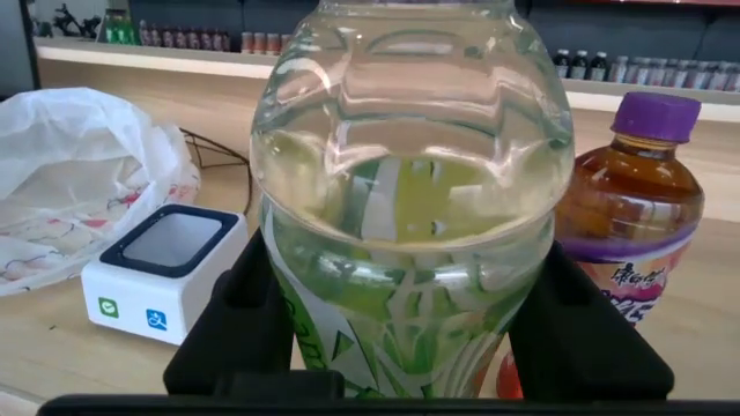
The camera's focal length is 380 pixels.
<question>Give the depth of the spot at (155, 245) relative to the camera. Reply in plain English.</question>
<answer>The depth of the spot at (155, 245) is 334 millimeters.</answer>
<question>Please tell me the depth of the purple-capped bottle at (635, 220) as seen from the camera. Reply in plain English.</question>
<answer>In this image, the depth of the purple-capped bottle at (635, 220) is roughly 167 millimeters.</answer>
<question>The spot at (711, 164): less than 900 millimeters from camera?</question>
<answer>Yes</answer>
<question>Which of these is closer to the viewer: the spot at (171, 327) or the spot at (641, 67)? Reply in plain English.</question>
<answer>Measured from the camera, the closer of the spot at (171, 327) and the spot at (641, 67) is the spot at (171, 327).</answer>
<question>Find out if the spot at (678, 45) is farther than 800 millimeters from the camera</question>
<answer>Yes</answer>
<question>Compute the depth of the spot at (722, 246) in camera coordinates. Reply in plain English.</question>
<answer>The distance from the camera to the spot at (722, 246) is 470 millimeters.</answer>
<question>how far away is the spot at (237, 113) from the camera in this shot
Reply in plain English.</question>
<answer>In camera coordinates, the spot at (237, 113) has a depth of 713 millimeters.</answer>
